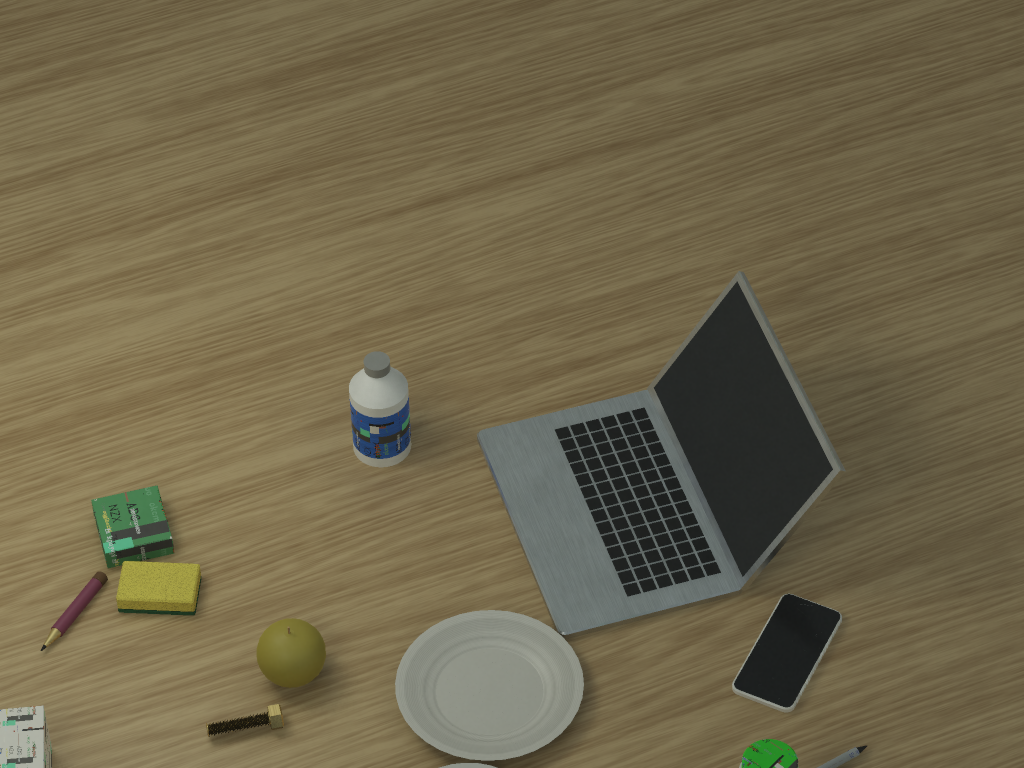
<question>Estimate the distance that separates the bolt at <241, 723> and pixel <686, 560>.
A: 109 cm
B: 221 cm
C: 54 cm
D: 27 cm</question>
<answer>C</answer>
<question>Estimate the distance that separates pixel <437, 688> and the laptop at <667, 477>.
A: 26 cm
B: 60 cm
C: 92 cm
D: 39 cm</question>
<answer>D</answer>
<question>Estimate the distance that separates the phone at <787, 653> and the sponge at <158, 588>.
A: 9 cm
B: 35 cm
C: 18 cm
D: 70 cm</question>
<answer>D</answer>
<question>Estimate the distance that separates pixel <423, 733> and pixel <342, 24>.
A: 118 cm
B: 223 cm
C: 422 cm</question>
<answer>A</answer>
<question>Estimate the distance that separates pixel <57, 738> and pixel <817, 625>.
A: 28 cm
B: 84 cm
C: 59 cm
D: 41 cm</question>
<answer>B</answer>
